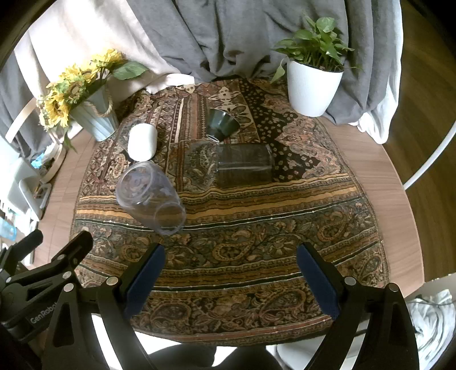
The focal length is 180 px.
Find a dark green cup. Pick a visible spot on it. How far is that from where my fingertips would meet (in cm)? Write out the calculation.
Where the fingertips would meet: at (231, 242), depth ≈ 12.9 cm
Dark green cup: at (222, 125), depth ≈ 33.4 cm
Ahead = object depth - fingertip depth = 33.4 - 12.9 = 20.5 cm
Right of the fingertips ≈ -1.6 cm
Down from the fingertips ≈ -17.6 cm
Total distance = √(ahead² + right² + down²) = √(20.5² + (-1.6)² + (-17.6)²) = 27.1 cm
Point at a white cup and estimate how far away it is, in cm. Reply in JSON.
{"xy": [143, 134], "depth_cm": 32.6}
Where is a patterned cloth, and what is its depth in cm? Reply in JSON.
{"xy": [231, 284], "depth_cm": 23.2}
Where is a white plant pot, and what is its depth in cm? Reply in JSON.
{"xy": [312, 88], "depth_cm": 31.7}
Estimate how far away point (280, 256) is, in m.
0.247
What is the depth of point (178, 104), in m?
0.466
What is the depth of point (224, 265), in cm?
24.8
